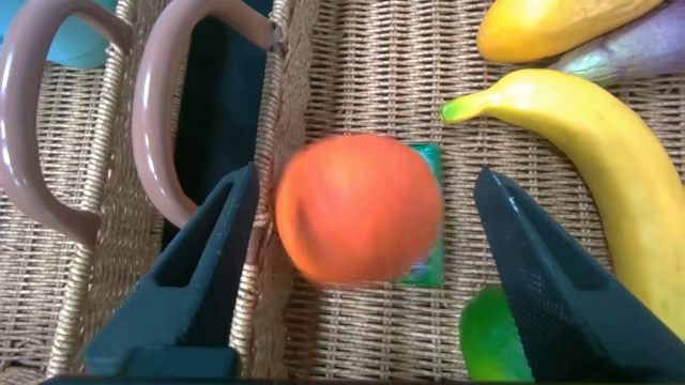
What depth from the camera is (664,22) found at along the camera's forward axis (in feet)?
0.61

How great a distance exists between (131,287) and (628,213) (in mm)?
280

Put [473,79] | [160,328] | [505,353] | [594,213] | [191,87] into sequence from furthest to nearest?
[191,87]
[473,79]
[594,213]
[505,353]
[160,328]

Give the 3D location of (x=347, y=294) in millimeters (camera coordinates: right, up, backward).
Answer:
(4, -61, -215)

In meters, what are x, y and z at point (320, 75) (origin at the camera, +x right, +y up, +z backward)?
(-0.014, 0.084, -0.243)

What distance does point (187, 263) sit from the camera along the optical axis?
84 mm

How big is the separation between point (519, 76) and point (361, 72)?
0.326 feet

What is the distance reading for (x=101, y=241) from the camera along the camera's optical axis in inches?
7.05

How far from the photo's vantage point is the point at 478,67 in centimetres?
23.0

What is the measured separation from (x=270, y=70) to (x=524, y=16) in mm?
143

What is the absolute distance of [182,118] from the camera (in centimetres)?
25.5

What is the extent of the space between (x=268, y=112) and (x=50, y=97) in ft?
0.67

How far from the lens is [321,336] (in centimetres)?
21.1

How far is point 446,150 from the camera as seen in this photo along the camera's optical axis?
0.738 feet

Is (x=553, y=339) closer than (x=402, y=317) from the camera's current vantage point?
Yes

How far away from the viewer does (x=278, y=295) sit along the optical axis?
0.631ft

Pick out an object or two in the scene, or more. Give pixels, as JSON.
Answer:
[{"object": "gum pack", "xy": [428, 267]}]
